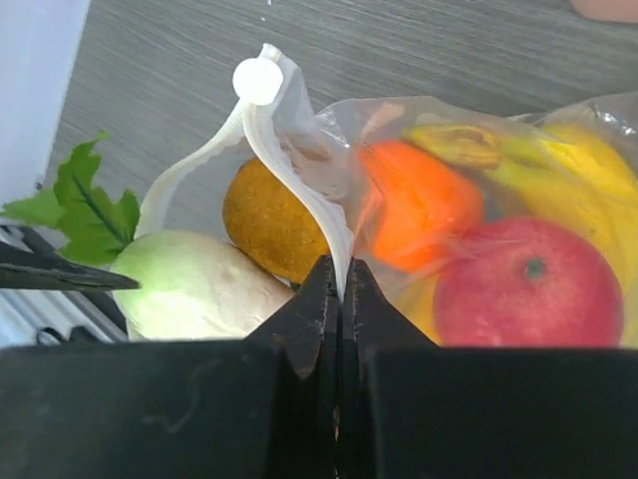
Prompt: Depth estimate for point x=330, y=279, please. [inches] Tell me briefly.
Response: It's about 4.9 inches away.

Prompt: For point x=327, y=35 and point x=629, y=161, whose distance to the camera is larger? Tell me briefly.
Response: Point x=327, y=35, by depth.

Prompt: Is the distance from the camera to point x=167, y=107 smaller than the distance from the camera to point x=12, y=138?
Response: Yep

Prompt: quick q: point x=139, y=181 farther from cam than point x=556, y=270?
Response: Yep

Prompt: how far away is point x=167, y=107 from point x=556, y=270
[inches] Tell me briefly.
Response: Somewhere around 15.5 inches.

